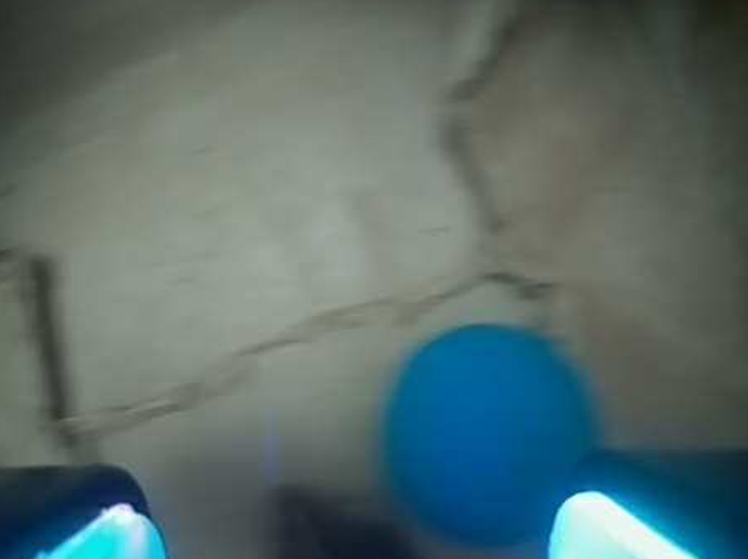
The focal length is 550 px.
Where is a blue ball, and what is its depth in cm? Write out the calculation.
Location: (492, 426)
Endpoints: (429, 525), (541, 336)
Span in pixels = sqrt((541 - 429)**2 + (525 - 336)**2) = 220 px
Actual span ~ 3.9 cm
Distance from the camera = focal length * actual span / span in pixels = 550 * 3.9 / 220 = 9.8 cm
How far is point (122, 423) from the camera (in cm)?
11.8
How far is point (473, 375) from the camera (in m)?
0.094
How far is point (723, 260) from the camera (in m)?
0.124
